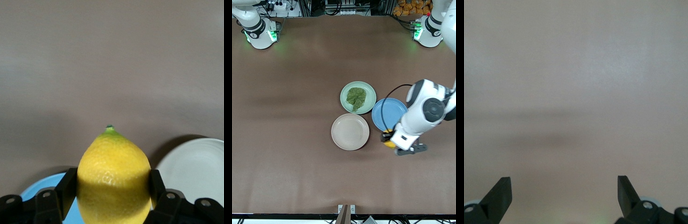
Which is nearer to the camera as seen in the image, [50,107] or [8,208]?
[8,208]

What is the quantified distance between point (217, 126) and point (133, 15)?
9.67 inches

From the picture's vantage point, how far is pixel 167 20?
292 millimetres

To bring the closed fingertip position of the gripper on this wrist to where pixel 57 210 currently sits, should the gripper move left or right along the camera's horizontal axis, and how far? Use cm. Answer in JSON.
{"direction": "left", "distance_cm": 3.0}

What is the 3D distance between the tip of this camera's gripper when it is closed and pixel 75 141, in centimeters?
15.6

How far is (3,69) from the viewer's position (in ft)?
0.931

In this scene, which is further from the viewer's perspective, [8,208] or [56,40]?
[56,40]

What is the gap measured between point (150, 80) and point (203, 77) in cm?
9.8

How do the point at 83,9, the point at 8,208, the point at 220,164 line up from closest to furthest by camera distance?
the point at 8,208, the point at 83,9, the point at 220,164

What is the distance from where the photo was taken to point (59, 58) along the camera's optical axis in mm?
288

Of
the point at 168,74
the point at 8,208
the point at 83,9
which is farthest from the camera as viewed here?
the point at 168,74

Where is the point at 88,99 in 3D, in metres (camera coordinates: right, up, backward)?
(-0.038, 0.020, -0.299)

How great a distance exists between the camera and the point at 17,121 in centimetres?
29.5

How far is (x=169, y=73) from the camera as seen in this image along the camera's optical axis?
11.96 inches

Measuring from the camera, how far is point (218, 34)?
0.986 ft

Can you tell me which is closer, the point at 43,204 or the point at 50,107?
the point at 43,204

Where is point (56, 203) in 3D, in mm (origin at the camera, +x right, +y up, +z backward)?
(-31, -52, -105)

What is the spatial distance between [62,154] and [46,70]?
13.9 centimetres

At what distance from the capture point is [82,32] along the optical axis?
0.934 feet

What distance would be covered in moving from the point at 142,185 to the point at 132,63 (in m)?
0.209

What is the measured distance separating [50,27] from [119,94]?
0.480ft

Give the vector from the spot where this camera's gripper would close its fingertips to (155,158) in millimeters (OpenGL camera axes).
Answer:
(77, -21, -157)

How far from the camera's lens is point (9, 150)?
0.984ft

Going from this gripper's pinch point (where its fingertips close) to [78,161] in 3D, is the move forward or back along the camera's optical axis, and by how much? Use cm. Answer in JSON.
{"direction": "forward", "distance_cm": 14.8}

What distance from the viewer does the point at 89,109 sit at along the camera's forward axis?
0.989 feet

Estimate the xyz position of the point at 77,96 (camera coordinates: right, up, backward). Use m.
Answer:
(-0.055, 0.026, -0.297)

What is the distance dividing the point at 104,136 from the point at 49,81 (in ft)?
0.570
